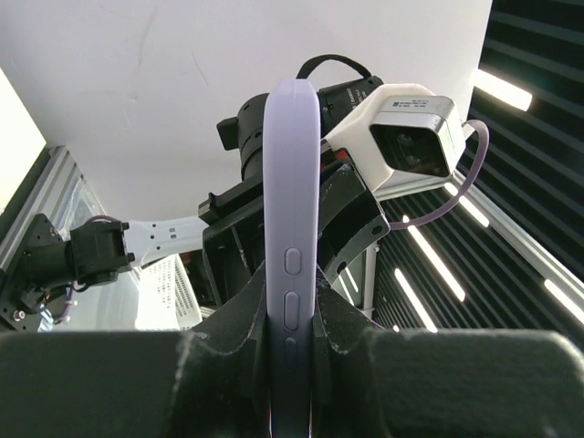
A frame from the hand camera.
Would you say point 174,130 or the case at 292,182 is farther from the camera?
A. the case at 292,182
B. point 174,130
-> B. point 174,130
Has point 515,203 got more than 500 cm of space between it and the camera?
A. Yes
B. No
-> B. No
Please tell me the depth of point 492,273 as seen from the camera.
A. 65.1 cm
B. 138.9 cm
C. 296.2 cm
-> C. 296.2 cm
